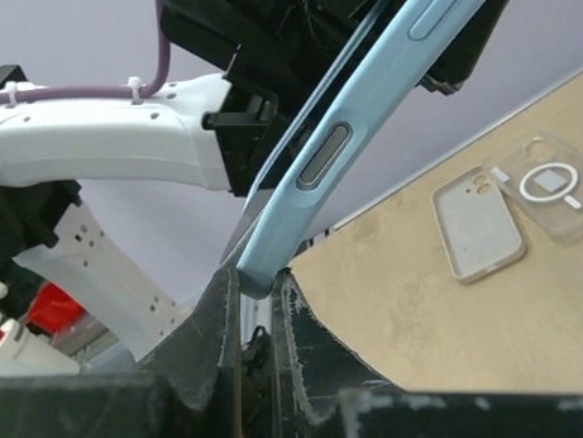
* **point (219, 341) depth value (millimeters):** 92
* **point (306, 255) vs point (104, 89) farther:** point (306, 255)
* **point (166, 203) distance from viewpoint (millimeters):** 840
* **distance camera to point (324, 343) (millimeters):** 93
* **depth to point (68, 434) (millimeters):** 31
* **distance camera to point (89, 124) (millimeters):** 339
* **spatial distance point (324, 343) to point (104, 89) (millimeters):** 314
